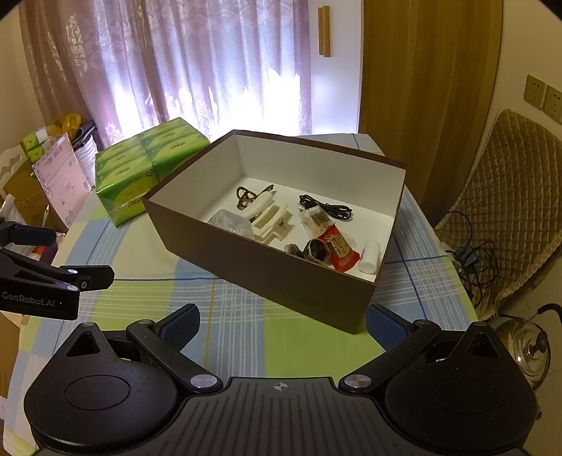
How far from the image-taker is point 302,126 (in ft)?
4.948

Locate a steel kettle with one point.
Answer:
(527,347)

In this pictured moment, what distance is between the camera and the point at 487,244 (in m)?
0.663

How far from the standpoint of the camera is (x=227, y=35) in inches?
42.64

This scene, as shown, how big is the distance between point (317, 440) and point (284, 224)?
0.417 m

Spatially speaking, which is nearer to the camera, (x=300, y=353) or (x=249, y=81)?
(x=300, y=353)

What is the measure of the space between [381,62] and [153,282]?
75.5cm

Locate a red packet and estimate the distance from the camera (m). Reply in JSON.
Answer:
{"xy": [339, 251], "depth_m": 0.379}

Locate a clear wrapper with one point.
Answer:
[232,223]

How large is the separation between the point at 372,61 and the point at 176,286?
0.710m

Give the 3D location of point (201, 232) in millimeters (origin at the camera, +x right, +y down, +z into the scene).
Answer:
(-100, -15, 327)

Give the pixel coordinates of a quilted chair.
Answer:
(506, 182)

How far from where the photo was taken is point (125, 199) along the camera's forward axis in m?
0.472

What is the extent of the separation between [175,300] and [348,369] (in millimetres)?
270

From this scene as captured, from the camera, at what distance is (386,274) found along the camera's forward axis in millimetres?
382

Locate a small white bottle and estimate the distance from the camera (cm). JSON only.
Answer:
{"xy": [371, 256], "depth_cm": 37.2}

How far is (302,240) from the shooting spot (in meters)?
0.436

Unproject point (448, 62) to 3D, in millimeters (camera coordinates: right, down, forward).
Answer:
(527, -568, 545)

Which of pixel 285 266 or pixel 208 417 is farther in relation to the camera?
pixel 285 266

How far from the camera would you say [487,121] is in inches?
26.94

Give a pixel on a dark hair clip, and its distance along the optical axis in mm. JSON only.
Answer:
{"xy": [246, 196], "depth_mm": 503}

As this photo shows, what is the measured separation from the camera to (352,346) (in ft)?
1.023

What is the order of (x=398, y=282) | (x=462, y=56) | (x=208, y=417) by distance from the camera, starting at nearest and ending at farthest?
1. (x=208, y=417)
2. (x=398, y=282)
3. (x=462, y=56)
